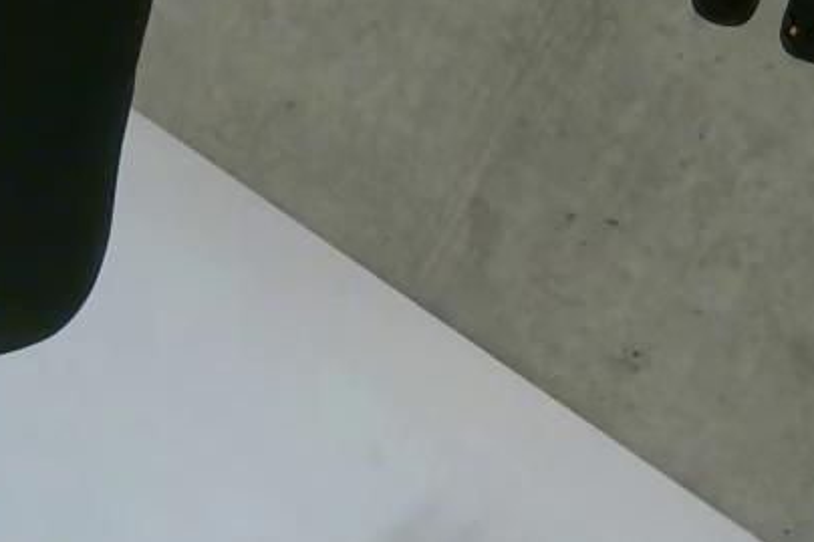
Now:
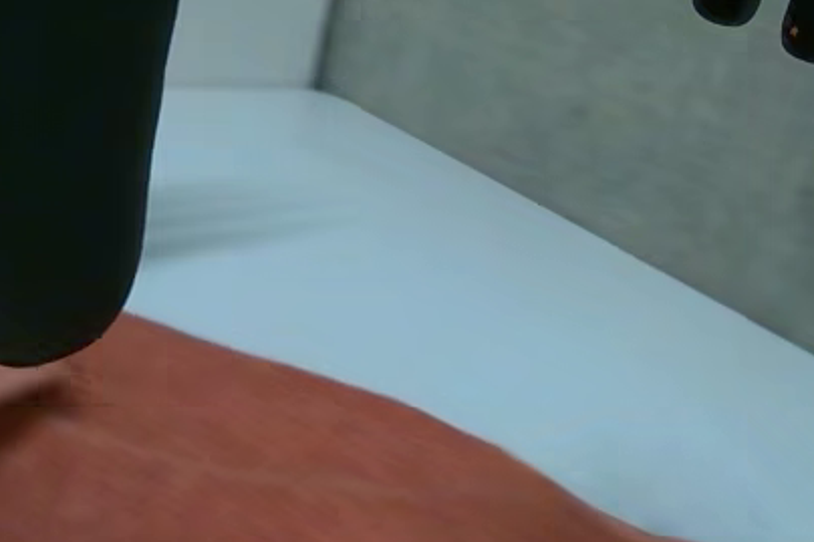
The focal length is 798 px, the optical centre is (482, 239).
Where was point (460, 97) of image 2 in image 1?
[181, 75]
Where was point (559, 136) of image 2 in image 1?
[272, 125]
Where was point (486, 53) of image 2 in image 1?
[210, 37]
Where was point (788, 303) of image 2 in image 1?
[453, 295]
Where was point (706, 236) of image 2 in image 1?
[392, 231]
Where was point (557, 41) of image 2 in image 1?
[278, 37]
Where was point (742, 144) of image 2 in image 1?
[428, 154]
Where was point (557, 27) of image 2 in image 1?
[279, 24]
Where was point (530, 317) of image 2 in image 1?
[214, 289]
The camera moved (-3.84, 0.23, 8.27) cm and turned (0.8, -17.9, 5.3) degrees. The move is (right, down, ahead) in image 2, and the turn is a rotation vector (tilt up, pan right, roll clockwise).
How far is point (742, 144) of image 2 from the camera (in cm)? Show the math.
In image 1: (428, 154)
Lens distortion: small
Corrected for the turn = (428, 154) rotated by (-0.8, 17.9, -5.3) degrees = (673, 157)
Parallax in x = 673 − 742 = -69 px
Pixels from centre = 673 − 482 = 191 px
Depth = (focal length × move right − pixels from centre × move ahead) / parallax = (798 × (-3.84) − 191 × 8.27) / (-69) = (-3064.32 − 1579.57) / (-69) = -4643.89 / (-69) = 67.3 cm
